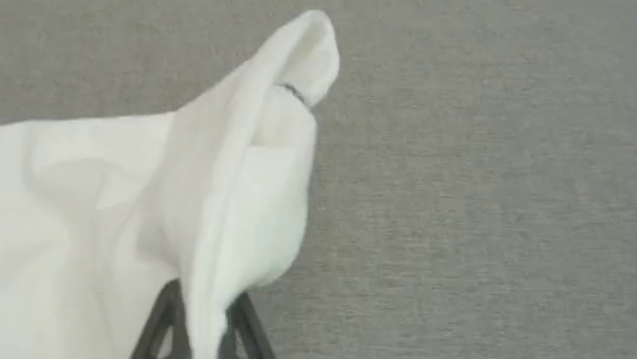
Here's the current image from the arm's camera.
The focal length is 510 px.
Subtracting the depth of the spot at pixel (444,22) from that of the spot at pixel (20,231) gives -4 inches.
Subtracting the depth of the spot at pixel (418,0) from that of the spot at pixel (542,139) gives -2 inches.
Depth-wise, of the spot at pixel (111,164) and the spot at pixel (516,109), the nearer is the spot at pixel (111,164).
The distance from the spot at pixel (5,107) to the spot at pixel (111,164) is 3 inches.
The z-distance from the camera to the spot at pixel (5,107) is 8 inches.
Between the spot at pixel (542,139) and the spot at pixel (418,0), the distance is 4 inches.
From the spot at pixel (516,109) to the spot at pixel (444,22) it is 2 inches.
